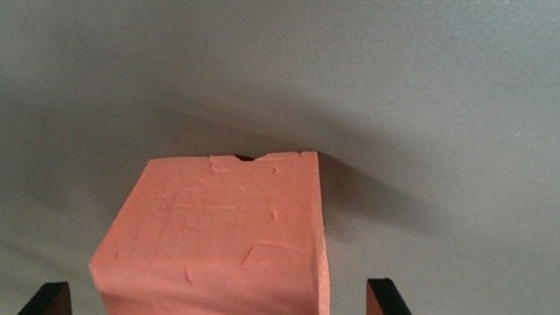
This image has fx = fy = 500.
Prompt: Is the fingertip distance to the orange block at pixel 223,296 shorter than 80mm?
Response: Yes.

